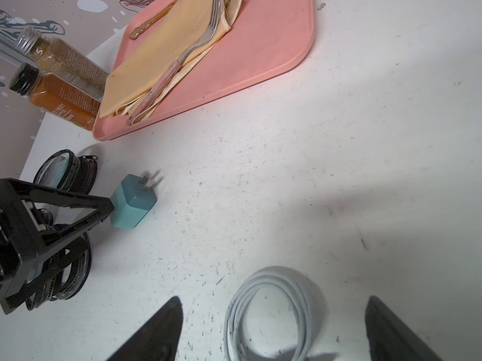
Input: What translation of the gripper, in its own frame, lands the fingertips on the pink tray @ (267,42)?
[A] 0.9 cm left, then 11.5 cm down, then 22.5 cm forward
[B] 0.9 cm left, then 11.5 cm up, then 22.5 cm forward
Output: [B] 0.9 cm left, then 11.5 cm up, then 22.5 cm forward
Input: Would you say the fork @ (164,81) is less than 49 cm from the gripper's fingertips?
[A] Yes
[B] No
Output: [A] Yes
